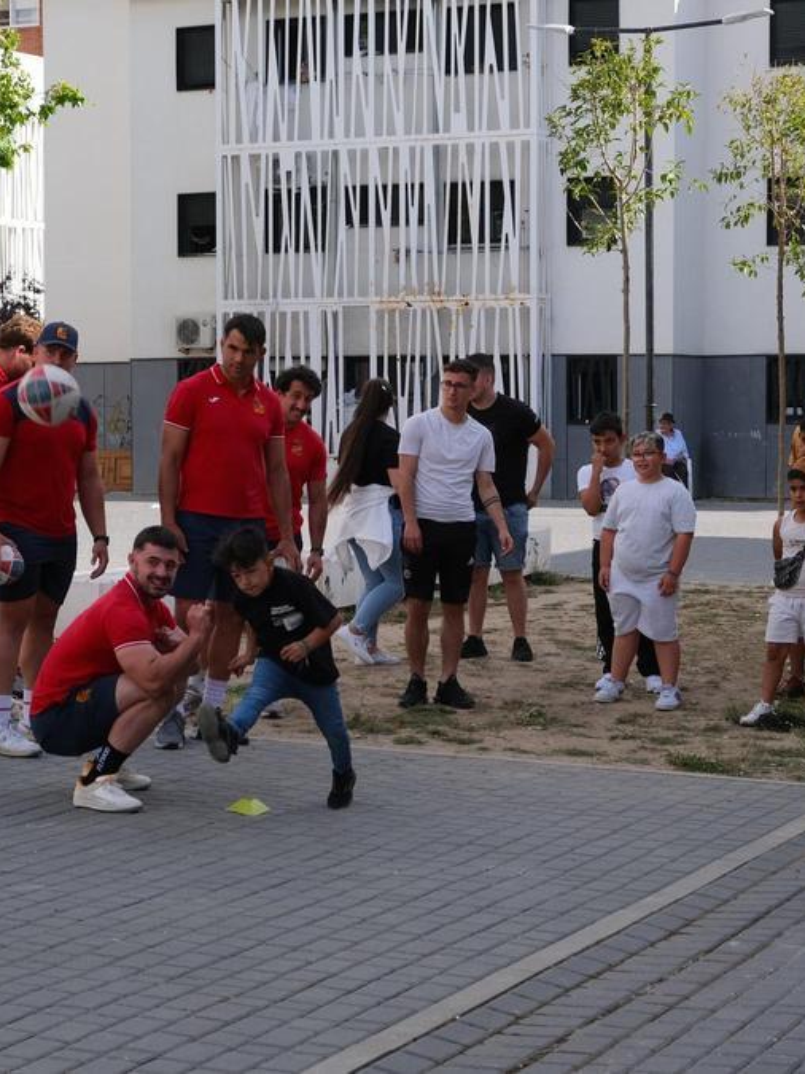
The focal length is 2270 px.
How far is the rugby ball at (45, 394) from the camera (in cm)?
1021.9
